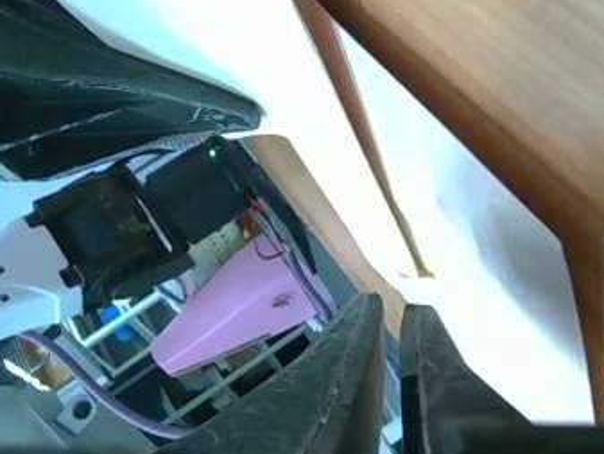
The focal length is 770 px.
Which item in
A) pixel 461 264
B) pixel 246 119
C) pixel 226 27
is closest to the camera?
pixel 461 264

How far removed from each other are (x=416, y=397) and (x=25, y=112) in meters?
0.19

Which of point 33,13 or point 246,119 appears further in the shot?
point 246,119

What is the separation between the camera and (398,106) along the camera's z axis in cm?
14.8

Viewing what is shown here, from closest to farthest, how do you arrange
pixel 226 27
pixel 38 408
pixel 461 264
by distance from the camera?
1. pixel 461 264
2. pixel 226 27
3. pixel 38 408

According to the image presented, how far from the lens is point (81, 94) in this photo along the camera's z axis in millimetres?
245

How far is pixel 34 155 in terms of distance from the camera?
0.870 ft

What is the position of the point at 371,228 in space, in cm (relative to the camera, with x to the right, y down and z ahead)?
(2.4, 0.1, 25.8)

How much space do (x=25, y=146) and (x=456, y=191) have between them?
0.535ft

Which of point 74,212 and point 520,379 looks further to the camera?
point 74,212

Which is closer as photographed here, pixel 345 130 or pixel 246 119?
pixel 345 130

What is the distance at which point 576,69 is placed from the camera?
8.3cm

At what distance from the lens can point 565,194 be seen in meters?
0.11

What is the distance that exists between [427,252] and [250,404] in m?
0.12

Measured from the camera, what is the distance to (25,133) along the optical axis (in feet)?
0.82

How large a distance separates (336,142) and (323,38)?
5.0 cm

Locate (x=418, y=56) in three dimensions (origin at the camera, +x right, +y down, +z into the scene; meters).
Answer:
(0.020, -0.028, 0.127)

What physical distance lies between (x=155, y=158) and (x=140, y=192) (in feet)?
0.10

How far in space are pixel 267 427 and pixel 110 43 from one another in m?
0.17

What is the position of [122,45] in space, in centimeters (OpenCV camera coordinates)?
(-5.1, -5.3, 23.5)

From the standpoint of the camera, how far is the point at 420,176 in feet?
0.55

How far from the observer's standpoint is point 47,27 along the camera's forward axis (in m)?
0.23

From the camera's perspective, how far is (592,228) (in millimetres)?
104
